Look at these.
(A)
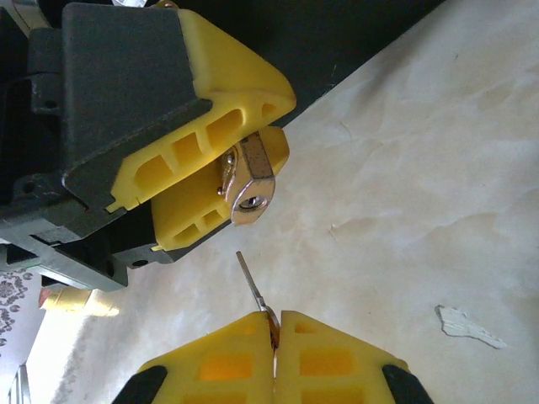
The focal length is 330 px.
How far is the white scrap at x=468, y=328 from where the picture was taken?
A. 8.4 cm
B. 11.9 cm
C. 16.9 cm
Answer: A
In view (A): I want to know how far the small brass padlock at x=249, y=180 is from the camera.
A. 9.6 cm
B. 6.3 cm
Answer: A
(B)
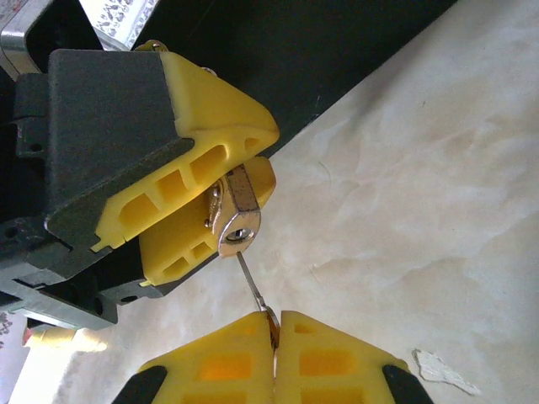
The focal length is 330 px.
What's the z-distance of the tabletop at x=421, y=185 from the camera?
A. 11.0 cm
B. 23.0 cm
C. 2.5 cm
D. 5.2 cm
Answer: A
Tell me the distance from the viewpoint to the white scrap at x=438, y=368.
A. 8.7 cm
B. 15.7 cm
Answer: A
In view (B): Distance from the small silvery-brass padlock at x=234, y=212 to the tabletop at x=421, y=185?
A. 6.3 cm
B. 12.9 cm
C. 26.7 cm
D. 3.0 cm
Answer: A
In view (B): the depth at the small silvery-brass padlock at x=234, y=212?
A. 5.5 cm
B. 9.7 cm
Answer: B
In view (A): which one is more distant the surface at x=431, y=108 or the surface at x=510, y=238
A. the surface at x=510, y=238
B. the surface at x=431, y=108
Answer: B
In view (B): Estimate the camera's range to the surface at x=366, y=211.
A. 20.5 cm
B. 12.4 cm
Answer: B
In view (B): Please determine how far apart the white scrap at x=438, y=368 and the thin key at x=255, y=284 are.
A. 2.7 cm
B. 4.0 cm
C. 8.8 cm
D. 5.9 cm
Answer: C
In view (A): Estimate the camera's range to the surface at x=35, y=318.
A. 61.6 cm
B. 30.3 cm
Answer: A
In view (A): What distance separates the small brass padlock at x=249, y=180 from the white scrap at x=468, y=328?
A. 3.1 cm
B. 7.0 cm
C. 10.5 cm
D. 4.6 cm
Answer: B
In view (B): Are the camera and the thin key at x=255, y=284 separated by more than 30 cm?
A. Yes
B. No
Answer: B
